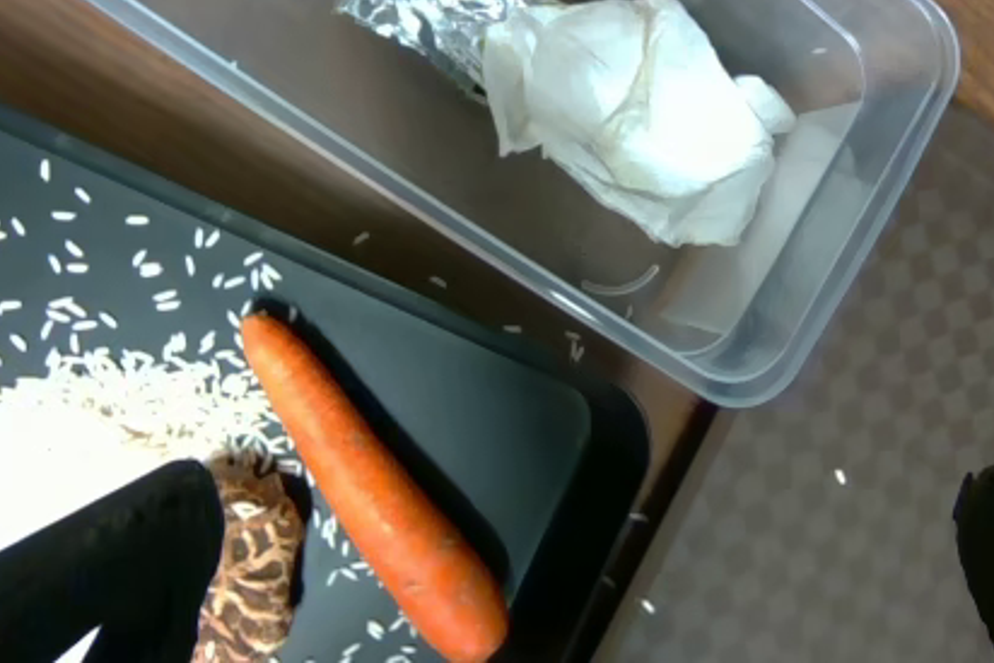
Query: In this image, how far are the gripper's fingertips from the carrot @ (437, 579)? Give it in inches. Format: JSON
Result: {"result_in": 7}
Query: In this image, how far are the gripper's fingertips from the black tray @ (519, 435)? Give it in inches. Format: JSON
Result: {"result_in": 8}
